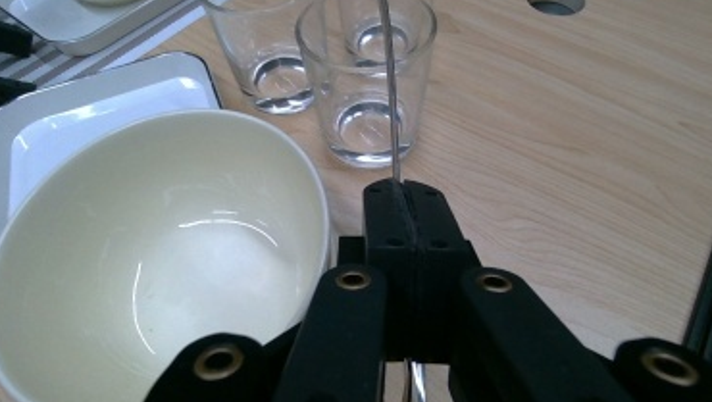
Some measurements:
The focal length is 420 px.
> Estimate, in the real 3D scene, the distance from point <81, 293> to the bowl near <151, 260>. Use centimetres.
It comes to 3.1 cm.
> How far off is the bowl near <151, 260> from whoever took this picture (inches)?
7.8 in, roughly.
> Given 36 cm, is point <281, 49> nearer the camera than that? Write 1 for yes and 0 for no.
1
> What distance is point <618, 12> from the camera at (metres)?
That's 0.343 m.
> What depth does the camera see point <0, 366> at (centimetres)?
It's about 12.8 cm away.
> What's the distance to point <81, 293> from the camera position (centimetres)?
17.2 cm from the camera.
